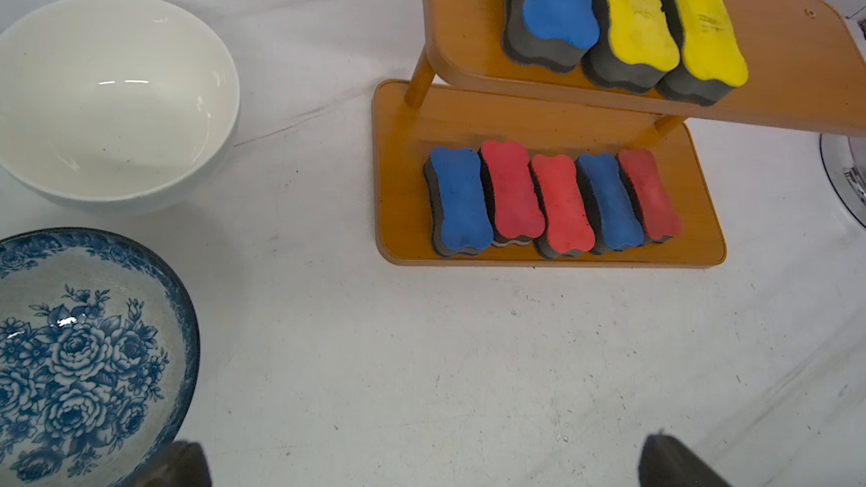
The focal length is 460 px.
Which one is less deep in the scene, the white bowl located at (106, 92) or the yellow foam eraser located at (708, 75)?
Comparing the white bowl located at (106, 92) with the yellow foam eraser located at (708, 75), the nearer to the camera is the yellow foam eraser.

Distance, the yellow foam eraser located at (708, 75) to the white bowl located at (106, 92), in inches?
The distance separating the yellow foam eraser located at (708, 75) and the white bowl located at (106, 92) is roughly 13.2 in.

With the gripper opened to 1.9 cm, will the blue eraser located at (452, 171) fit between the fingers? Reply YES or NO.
NO

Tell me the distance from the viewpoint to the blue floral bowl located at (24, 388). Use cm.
The depth of the blue floral bowl located at (24, 388) is 22.0 cm.

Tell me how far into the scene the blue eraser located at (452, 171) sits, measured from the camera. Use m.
From the lens, the blue eraser located at (452, 171) is about 0.312 m away.

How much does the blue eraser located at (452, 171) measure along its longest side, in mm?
Measured along its longest side, the blue eraser located at (452, 171) is about 69 mm.

